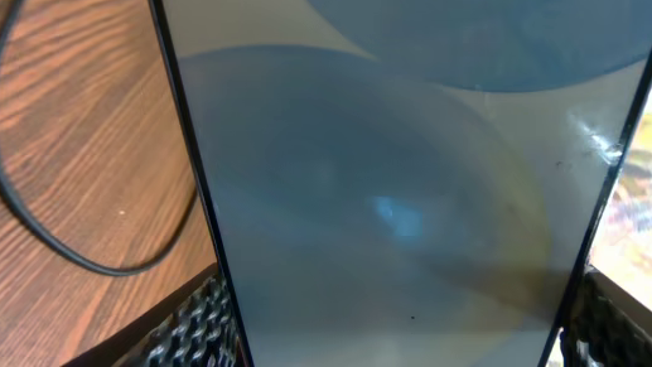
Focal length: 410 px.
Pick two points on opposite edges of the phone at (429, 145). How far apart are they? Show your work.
True size ≈ 7.5 cm
Opposite edges: (188, 145), (627, 145)
Size in pixels = 627 - 188 = 439 px
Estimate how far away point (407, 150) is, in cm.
7.0
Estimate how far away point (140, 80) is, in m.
0.286
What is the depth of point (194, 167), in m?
0.073
